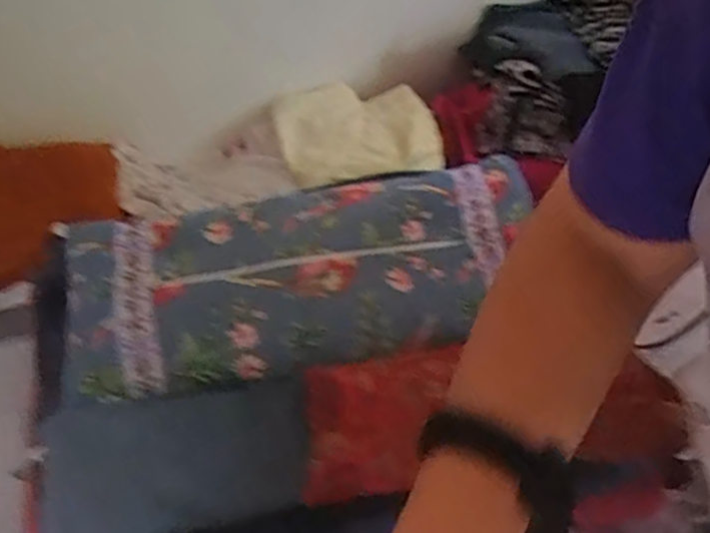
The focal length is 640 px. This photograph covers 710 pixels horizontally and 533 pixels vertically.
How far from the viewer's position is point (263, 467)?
46.1cm

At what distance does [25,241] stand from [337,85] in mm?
390

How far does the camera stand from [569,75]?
0.698 metres

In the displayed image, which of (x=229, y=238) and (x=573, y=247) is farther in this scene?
(x=229, y=238)

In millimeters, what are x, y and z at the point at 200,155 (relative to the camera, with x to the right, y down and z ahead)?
(-206, -148, 853)

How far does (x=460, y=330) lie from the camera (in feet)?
1.728

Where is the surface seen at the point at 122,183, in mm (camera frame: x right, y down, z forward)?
(-259, -92, 710)

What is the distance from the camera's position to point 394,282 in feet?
1.735

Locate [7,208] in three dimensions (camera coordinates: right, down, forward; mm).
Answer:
(-337, -56, 618)

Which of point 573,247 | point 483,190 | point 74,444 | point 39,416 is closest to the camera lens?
point 573,247

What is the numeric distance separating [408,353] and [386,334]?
0.023 metres

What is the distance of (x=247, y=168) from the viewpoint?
2.600 feet

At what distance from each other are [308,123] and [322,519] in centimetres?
43.2

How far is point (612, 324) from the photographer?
34.3cm

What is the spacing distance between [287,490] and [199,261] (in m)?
0.192

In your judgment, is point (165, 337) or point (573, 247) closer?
point (573, 247)

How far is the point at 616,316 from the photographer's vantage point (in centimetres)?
34.4

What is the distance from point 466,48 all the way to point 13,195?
576mm

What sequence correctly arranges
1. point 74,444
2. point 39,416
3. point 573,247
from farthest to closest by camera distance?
point 39,416, point 74,444, point 573,247

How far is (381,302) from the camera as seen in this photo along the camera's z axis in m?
0.518

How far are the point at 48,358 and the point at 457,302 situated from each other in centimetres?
34.2

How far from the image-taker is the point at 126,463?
0.434 m

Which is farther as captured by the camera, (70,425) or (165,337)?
(165,337)
